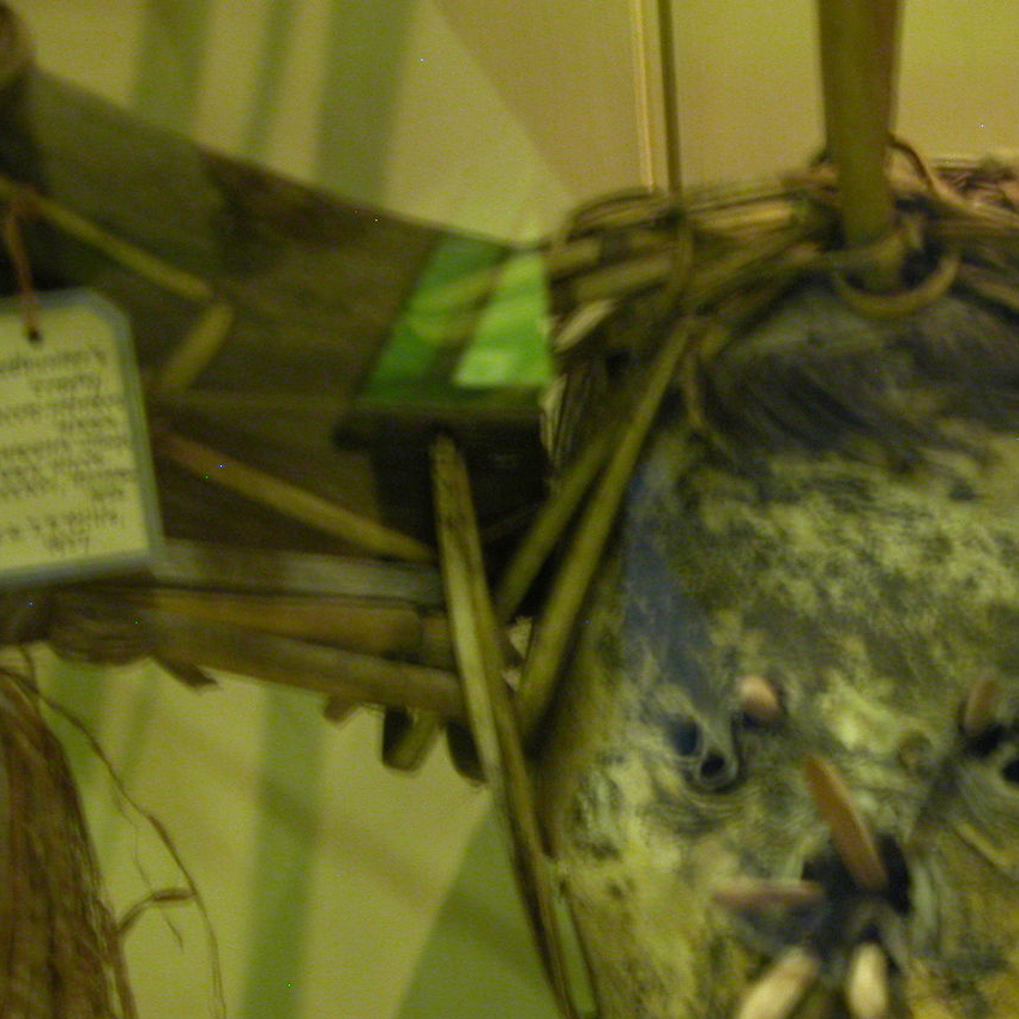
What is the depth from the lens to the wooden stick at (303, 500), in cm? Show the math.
Edge pixels: (155, 440), (430, 560)
Actual span across the line of sight ≈ 6.7 cm
Apparent span = √((430 - 155)² + (560 - 440)²) = 300 px
Focal length ≈ 2990 px
Depth = focal length · actual span / apparent span = 2990 · 6.7 / 300 = 66.8 cm
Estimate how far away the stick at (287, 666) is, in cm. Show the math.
Edge pixels: (151, 634), (463, 700)
Actual span across the line of sight ≈ 7.1 cm
Apparent span = √((463 - 151)² + (700 - 634)²) = 319 px
Depth = focal length · actual span / apparent span = 2990 · 7.1 / 319 = 66.5 cm
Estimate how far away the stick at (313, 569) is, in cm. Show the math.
Edge pixels: (157, 560), (442, 584)
Actual span across the line of sight ≈ 6.4 cm
Apparent span = √((442 - 157)² + (584 - 560)²) = 286 px
Depth = focal length · actual span / apparent span = 2990 · 6.4 / 286 = 66.9 cm
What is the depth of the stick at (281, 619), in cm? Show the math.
Edge pixels: (98, 589), (452, 649)
Actual span across the line of sight ≈ 8.0 cm
Apparent span = √((452 - 98)² + (649 - 589)²) = 359 px
Depth = focal length · actual span / apparent span = 2990 · 8.0 / 359 = 66.6 cm
